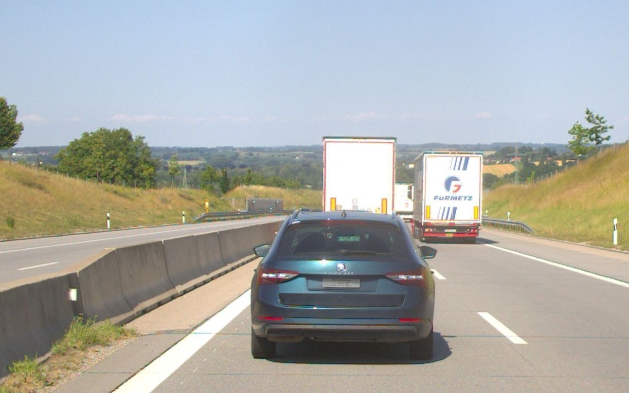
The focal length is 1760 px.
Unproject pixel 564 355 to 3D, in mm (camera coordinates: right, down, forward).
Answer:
(2583, 1633, 18124)

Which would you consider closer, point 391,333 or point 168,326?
point 391,333

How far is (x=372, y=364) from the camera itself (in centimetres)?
1695

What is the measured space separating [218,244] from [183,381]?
918 inches

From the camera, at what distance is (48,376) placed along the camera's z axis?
48.9ft

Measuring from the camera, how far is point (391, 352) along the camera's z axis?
15362mm

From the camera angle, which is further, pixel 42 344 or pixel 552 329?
pixel 552 329

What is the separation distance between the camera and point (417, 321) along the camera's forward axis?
15.1 metres

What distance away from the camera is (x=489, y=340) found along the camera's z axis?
20.0 meters

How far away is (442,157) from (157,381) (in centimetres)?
5969

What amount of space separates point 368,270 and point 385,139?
46042 mm

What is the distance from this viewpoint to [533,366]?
1688 cm

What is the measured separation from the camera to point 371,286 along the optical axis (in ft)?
49.8

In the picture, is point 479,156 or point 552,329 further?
point 479,156

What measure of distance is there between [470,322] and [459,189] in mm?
51653

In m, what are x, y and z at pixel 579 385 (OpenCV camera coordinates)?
(2.29, 1.62, 15.13)

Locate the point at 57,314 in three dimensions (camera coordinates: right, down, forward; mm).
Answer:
(-2613, 1194, 18032)

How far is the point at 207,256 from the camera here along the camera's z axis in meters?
35.2

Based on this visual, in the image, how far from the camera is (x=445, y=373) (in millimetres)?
15989

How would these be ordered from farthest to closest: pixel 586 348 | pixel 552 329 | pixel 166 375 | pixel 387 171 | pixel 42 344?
pixel 387 171 > pixel 552 329 > pixel 586 348 > pixel 42 344 > pixel 166 375

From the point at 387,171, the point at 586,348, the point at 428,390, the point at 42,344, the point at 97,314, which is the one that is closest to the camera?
the point at 428,390

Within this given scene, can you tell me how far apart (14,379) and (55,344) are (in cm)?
265

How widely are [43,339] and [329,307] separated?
3262 mm
